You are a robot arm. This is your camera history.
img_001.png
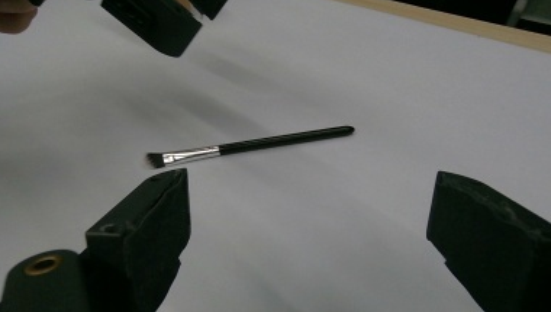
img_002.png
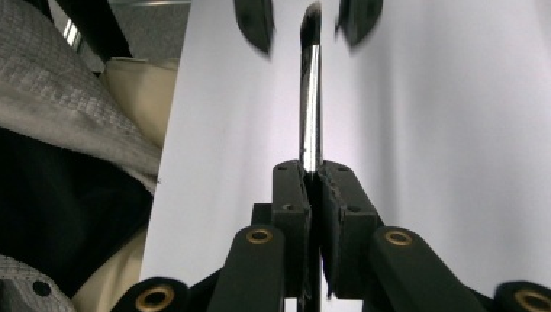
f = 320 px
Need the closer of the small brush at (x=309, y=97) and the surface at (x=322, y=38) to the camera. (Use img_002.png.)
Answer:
the small brush at (x=309, y=97)
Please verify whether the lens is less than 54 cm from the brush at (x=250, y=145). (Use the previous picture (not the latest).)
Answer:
yes
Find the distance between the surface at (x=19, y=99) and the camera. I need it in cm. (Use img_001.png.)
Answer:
30.2 cm
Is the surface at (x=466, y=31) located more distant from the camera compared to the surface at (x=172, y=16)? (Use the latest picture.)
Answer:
no
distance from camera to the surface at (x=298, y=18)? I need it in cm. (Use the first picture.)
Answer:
39.4 cm
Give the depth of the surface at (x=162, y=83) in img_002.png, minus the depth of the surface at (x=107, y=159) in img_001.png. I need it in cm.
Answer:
13.6 cm
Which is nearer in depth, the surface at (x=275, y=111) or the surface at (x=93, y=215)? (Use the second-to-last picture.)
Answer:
the surface at (x=93, y=215)
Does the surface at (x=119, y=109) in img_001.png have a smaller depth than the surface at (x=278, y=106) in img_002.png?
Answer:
no
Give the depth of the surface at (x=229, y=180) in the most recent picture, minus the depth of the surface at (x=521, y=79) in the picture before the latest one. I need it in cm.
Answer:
-6.5 cm
